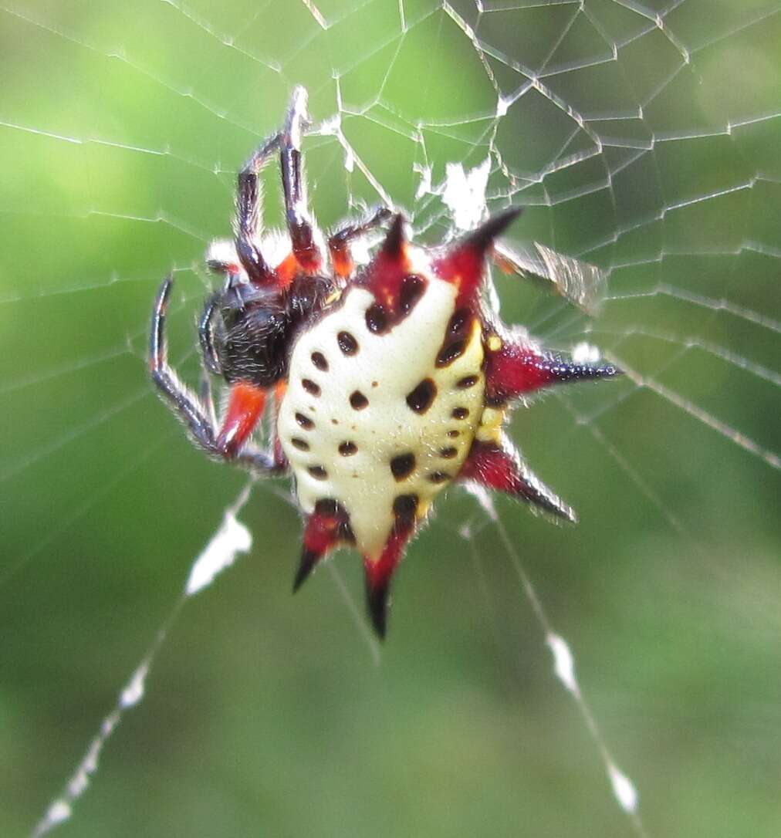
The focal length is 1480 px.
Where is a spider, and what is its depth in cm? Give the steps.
Location: (363, 368)
Edge pixels: (217, 242), (573, 518)
Size in pixels = sqrt((573 - 217)**2 + (518 - 242)**2) = 450 px
True size ~ 1.3 cm
Depth = focal length * true size / size in pixels = 1480 * 1.3 / 450 = 4.3 cm
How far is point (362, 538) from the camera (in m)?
0.045
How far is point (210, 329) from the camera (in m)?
0.048
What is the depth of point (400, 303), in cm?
3.9
